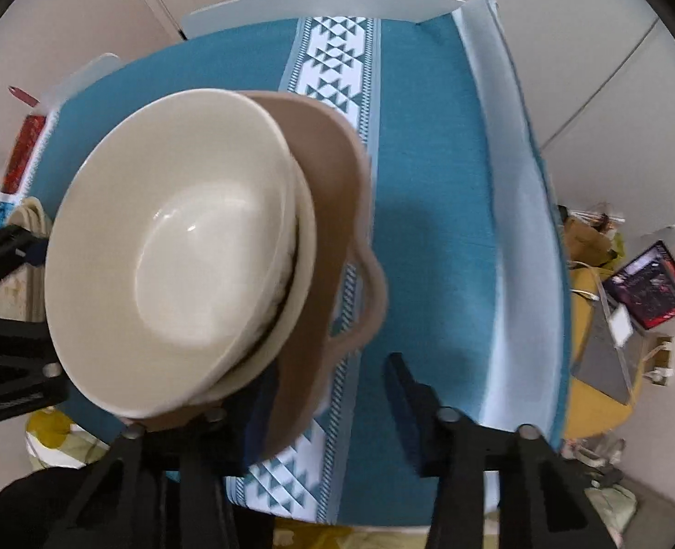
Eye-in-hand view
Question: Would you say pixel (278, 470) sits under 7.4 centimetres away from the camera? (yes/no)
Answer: No.

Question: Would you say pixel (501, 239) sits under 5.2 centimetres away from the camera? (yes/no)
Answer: No.

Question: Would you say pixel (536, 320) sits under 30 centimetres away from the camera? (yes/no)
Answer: Yes.

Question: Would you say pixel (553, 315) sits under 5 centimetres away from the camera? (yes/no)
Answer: No.

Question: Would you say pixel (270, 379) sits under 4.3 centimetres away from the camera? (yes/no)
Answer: No.

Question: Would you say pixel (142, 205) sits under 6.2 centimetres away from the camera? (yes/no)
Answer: No.

